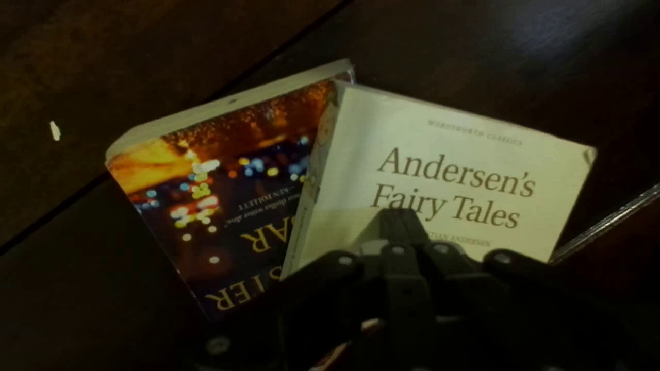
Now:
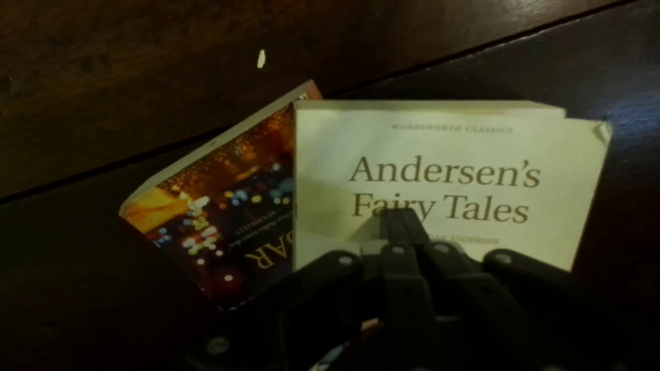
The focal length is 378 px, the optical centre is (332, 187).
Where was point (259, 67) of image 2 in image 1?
[56, 141]
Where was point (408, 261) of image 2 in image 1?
on the gripper
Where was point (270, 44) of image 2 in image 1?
[56, 113]
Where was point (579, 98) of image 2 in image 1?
[411, 63]
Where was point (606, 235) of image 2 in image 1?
hidden
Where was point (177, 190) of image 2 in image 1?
moved
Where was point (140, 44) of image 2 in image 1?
out of view
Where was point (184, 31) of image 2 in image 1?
out of view
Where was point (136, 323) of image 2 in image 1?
out of view
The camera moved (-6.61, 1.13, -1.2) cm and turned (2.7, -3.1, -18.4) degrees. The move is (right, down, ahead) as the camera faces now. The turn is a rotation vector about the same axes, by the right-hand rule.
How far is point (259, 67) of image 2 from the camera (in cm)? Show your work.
Match in image 1: (56, 141)
Lens distortion: small
Without the rotation = (56, 141) rotated by (-2.7, 3.1, 18.4) degrees = (112, 82)
Shift in x = 112 − 259 = -147 px
Pixels from centre = 112 − 332 = -220 px
Depth = (focal length × move right − pixels from centre × move ahead) / shift = (378 × (-6.61) − (-220) × (-1.2)) / (-147) = (-2498.58 − 264) / (-147) = -2762.58 / (-147) = 18.8 cm
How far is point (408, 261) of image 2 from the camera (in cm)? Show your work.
Match in image 1: it moves with the camera, so can't triangulate
Depth ≈ 12.0 cm
